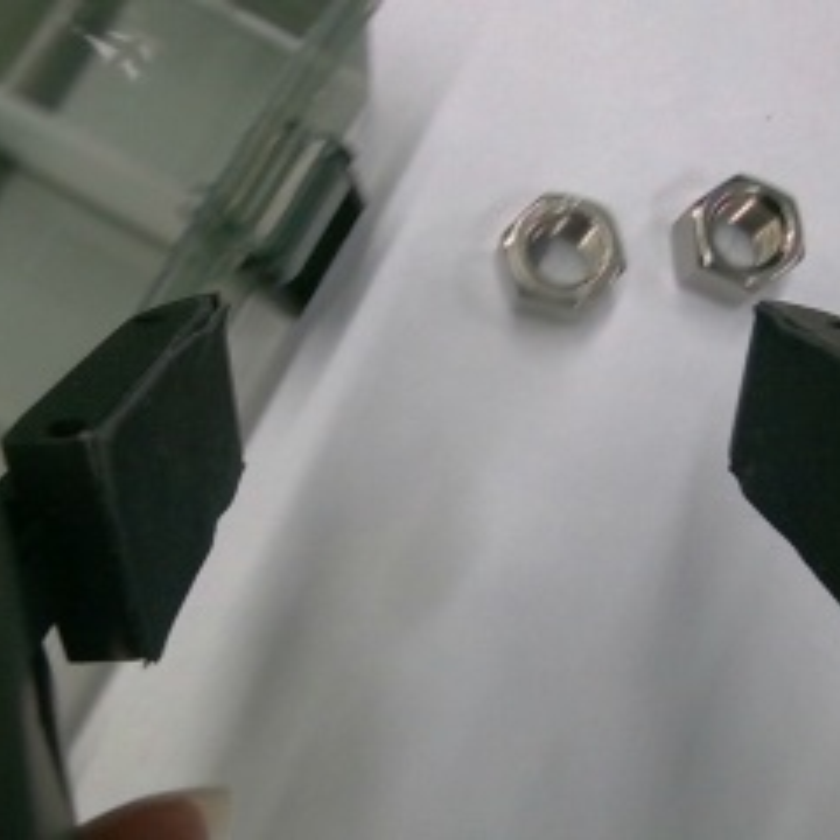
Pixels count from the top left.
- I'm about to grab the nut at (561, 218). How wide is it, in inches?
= 0.9
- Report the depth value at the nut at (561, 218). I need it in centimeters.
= 14.2
